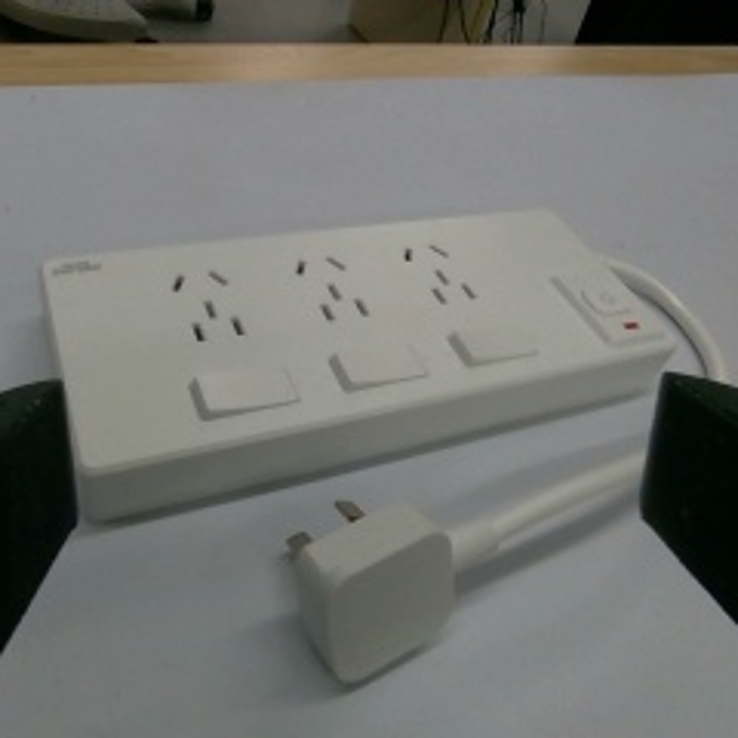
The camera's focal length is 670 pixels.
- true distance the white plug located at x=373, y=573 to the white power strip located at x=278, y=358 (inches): 3
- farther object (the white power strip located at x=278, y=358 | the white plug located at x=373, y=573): white power strip
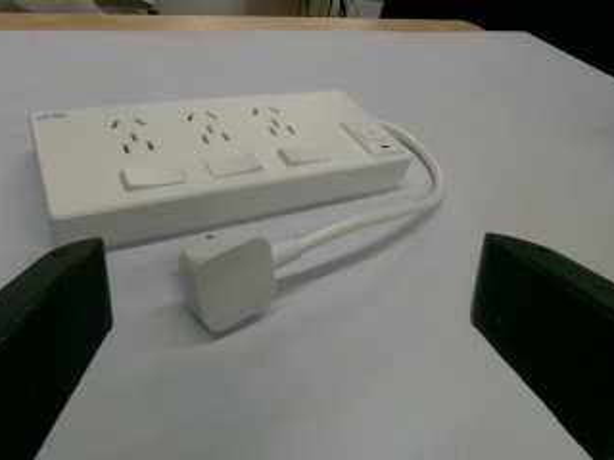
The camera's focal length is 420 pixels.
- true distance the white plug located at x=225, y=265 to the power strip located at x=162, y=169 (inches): 3
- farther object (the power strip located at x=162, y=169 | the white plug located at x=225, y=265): power strip
